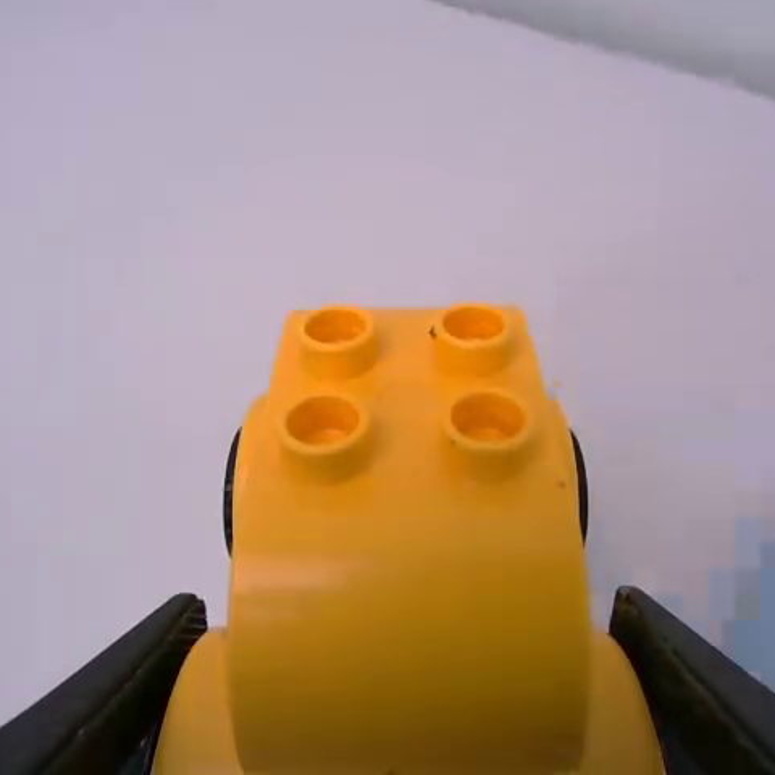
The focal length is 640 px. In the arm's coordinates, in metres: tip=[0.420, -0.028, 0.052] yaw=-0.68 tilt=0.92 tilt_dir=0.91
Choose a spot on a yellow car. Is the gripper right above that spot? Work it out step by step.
Yellow car: pixel (407, 565)
Where the gripper would land: (405, 627)
Gap right in the image: about 0.001 m
Gap up in the image: about 0.002 m
Image right, in the arm's axes = (cos(yaw), sin(yaw)) = (cos(-0.68), sin(-0.68)) = (0.778, -0.629)
Image up, in the arm's axes = (-sin(yaw), cos(yaw)) = (0.629, 0.778)
Move = gap right * image right + gap up * image up = 0.001 * (0.778, -0.629) + 0.002 * (0.629, 0.778) = (0.002, 0.001) m
Target = tip + move = (0.420, -0.028) + (0.002, 0.001) = (0.422, -0.027) m
Distance to move = sqrt(0.002^2 + 0.001^2) = 0.002 m
Lined up (within 0.02 m)? 0.002 < 0.02, so yes
